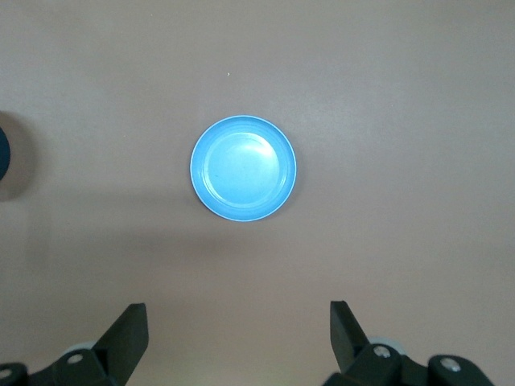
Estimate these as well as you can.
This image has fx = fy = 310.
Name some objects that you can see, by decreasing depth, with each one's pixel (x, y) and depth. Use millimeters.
1. blue plate: [243, 168], 595 mm
2. dark blue round object: [5, 149], 587 mm

